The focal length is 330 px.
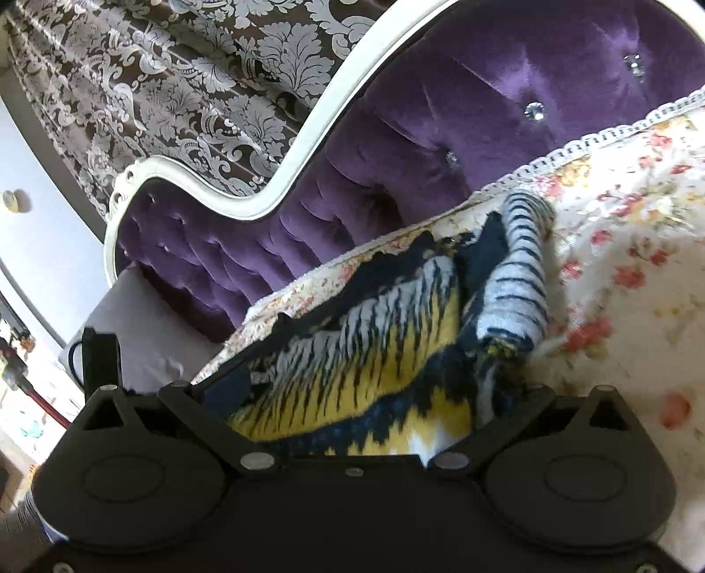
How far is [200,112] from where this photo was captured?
0.482 metres

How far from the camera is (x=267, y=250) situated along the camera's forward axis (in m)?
0.564

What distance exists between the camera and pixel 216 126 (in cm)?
49.6

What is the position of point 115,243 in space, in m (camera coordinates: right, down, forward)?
(-0.675, -0.129, 0.729)

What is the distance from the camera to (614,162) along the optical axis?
146 mm

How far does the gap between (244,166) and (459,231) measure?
1.412 feet

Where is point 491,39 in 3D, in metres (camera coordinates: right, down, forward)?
(0.100, -0.186, 0.174)

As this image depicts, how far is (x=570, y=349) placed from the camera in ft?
0.347

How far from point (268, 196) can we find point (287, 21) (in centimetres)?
30.3

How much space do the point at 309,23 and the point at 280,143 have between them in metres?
0.205

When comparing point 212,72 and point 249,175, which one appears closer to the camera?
point 212,72

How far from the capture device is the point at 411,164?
28.6 cm

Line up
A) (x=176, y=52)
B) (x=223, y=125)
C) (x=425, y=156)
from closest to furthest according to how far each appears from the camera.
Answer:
(x=425, y=156), (x=176, y=52), (x=223, y=125)

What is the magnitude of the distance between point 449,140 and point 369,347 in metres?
0.189

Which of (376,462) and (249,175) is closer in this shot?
(376,462)

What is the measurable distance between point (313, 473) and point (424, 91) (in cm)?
27.8

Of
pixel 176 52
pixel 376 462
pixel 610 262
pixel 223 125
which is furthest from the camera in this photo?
pixel 223 125

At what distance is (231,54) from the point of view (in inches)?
15.17

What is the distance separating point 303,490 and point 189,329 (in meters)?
0.725

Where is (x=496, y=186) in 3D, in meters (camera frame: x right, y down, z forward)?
(0.110, -0.082, 0.233)

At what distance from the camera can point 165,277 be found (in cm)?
72.1

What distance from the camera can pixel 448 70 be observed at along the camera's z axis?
0.211 metres

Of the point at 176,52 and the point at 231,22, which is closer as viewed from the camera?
the point at 231,22
